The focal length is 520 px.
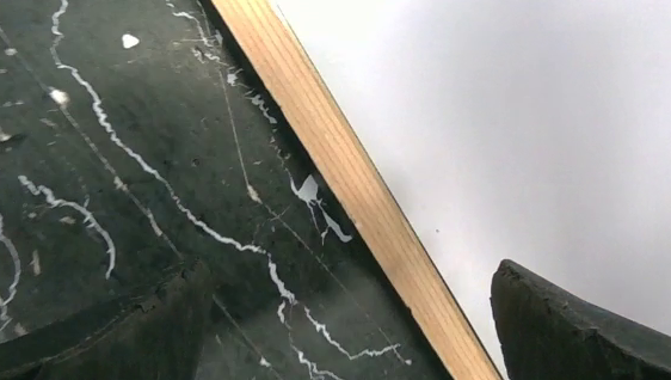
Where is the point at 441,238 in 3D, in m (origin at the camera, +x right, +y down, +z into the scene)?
(0.042, 0.019, 0.201)

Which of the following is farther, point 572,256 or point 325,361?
point 572,256

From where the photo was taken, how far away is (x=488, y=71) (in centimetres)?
19.7

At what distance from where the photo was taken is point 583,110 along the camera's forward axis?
21.4 cm

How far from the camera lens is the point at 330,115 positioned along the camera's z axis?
163 millimetres

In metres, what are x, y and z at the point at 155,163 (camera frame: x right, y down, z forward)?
(-0.057, -0.009, 0.168)

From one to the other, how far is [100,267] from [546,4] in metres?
0.189

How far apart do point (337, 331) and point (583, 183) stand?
0.405 ft

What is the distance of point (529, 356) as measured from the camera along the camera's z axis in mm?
116

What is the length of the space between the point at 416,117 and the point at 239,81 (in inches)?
2.54

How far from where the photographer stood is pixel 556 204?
21.7 centimetres

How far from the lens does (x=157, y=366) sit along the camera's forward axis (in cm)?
11.2

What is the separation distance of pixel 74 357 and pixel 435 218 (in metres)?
0.144

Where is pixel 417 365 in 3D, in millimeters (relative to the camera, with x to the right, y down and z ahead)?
(34, 72, 209)

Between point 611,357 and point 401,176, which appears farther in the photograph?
point 401,176

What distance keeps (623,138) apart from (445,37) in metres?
0.098

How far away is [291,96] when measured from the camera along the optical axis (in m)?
0.158

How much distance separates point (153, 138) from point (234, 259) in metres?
0.049

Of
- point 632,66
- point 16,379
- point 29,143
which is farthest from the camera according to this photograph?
point 632,66

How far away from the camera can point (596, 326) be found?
9.1 centimetres

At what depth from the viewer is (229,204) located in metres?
0.177

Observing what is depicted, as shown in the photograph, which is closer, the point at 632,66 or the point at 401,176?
the point at 401,176

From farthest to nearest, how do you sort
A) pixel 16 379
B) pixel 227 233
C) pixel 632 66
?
pixel 632 66, pixel 227 233, pixel 16 379
